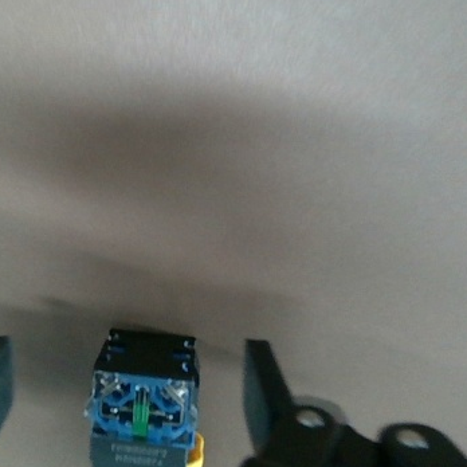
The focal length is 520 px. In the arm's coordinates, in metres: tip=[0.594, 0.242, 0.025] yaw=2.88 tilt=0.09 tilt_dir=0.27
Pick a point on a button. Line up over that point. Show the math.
Button: pixel (142, 418)
Going straight down, the gripper lands at: (140, 325)
Error right in the picture ≈ 0.003 m
Error up in the picture ≈ -0.022 m
Picture right, in the arm's axes = (cos(yaw), sin(yaw)) = (cos(2.88), sin(2.88)) = (-0.966, 0.259)
Picture up, in the arm's axes = (-sin(yaw), cos(yaw)) = (-0.259, -0.966)
Move = error right × picture right + error up × picture up = 0.003 × (-0.966, 0.259) + (-0.022) × (-0.259, -0.966) = (0.003, 0.022) m
New position = tip + move = (0.594, 0.242) + (0.003, 0.022) = (0.597, 0.264) m
Distance to move = √(0.003² + 0.022²) = 0.022 m
Lined up to begin with (within 0.02 m)? 0.022 ≥ 0.02, so no
